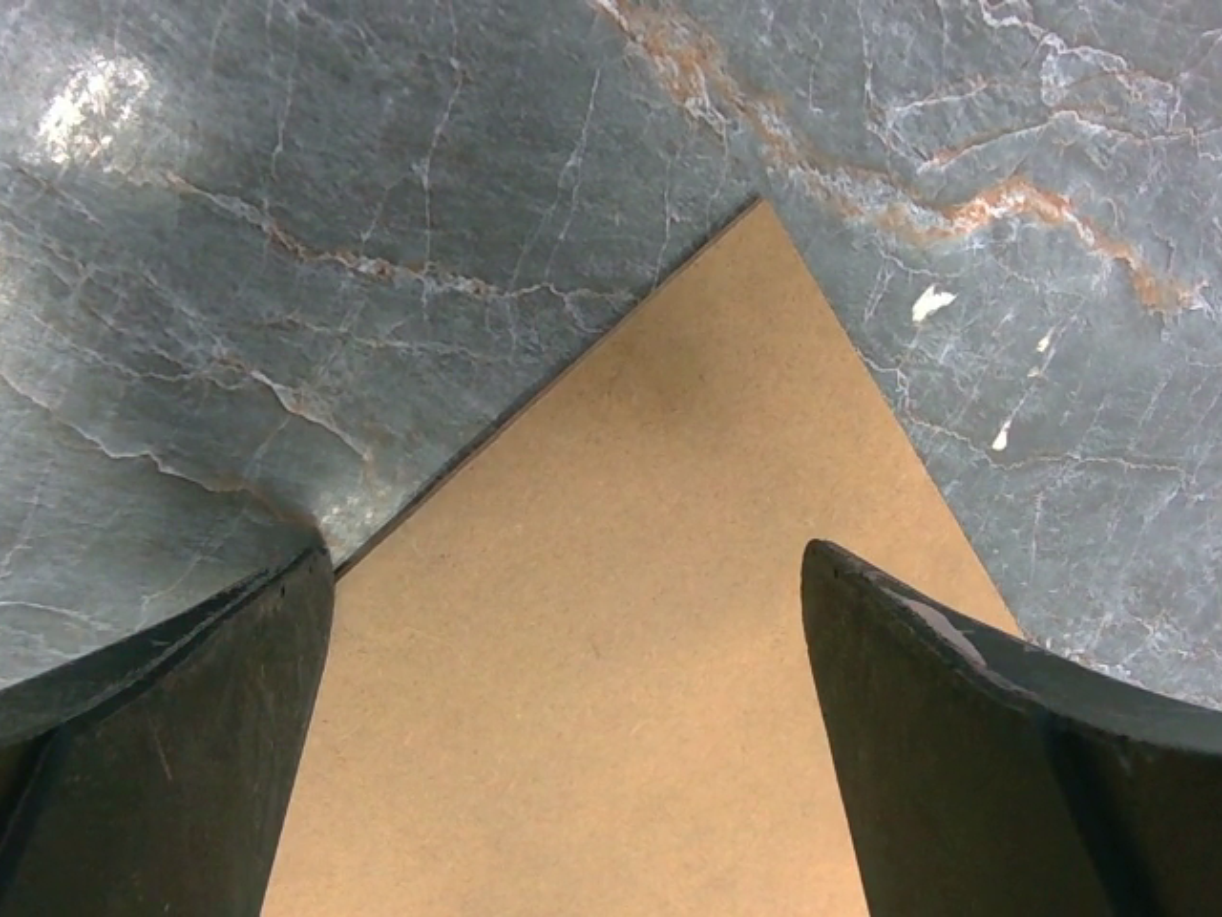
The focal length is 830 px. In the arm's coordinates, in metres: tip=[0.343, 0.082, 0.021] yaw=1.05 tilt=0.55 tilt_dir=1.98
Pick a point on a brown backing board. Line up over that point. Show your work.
Brown backing board: at (568, 759)
Spot straight below the gripper: (537, 526)
Error right in the picture ≈ 0.006 m
Error up in the picture ≈ -0.065 m
Picture right, in the arm's axes = (cos(yaw), sin(yaw)) = (cos(1.05), sin(1.05)) = (0.498, 0.867)
Picture up, in the arm's axes = (-sin(yaw), cos(yaw)) = (-0.867, 0.498)
Move = error right * picture right + error up * picture up = 0.006 * (0.498, 0.867) + (-0.065) * (-0.867, 0.498) = (0.059, -0.027) m
Goal = tip + move = (0.343, 0.082) + (0.059, -0.027) = (0.402, 0.055) m
Length of the move = sqrt(0.059^2 + (-0.027)^2) = 0.065 m
Lined up to begin with (within 0.02 m)? 0.065 >= 0.02, so no
